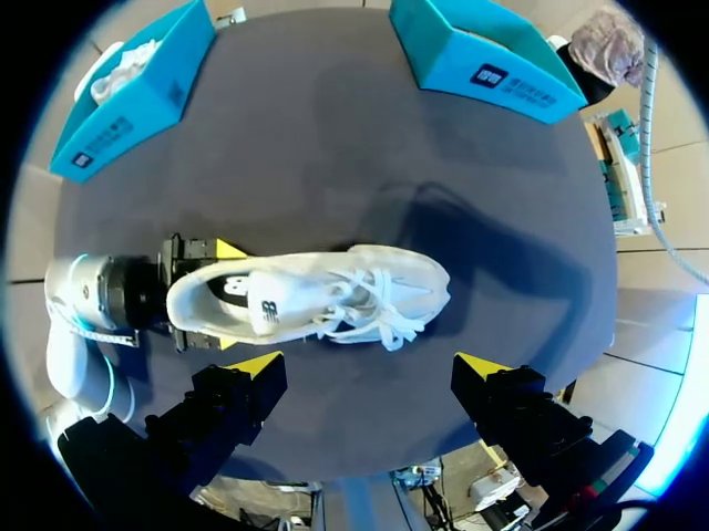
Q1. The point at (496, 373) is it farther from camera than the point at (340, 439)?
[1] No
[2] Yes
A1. 1

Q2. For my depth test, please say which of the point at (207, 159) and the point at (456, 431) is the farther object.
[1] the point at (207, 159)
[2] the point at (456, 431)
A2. 2

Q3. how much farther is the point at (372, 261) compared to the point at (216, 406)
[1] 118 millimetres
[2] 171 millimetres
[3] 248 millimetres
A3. 2

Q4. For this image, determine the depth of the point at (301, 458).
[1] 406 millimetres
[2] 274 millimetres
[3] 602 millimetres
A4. 2

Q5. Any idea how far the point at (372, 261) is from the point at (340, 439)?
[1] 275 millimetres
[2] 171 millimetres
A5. 1

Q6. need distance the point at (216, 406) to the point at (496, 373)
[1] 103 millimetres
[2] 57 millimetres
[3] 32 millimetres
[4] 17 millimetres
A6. 1

